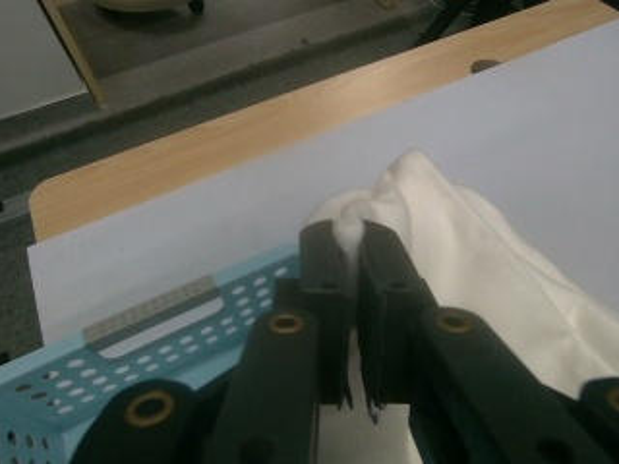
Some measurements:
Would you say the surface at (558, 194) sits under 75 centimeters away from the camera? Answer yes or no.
yes
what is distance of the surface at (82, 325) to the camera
Roughly 32.6 centimeters.
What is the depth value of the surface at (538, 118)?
The camera is 45.1 centimeters from the surface at (538, 118).
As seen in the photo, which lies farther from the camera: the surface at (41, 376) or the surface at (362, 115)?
The surface at (362, 115) is further.
